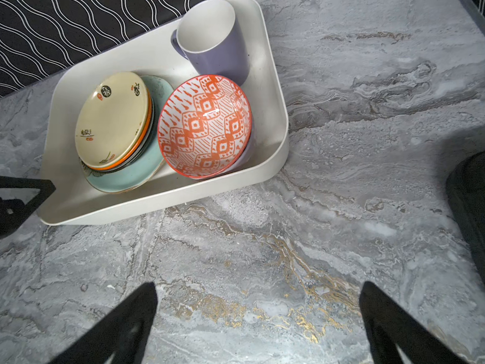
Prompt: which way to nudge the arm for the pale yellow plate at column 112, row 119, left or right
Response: left

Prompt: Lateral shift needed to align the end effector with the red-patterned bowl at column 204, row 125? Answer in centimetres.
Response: left: 7.2 centimetres

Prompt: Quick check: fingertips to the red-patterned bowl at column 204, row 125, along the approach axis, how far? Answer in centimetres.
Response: around 23.1 centimetres

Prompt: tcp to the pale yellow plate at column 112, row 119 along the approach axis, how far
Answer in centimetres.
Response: around 29.0 centimetres

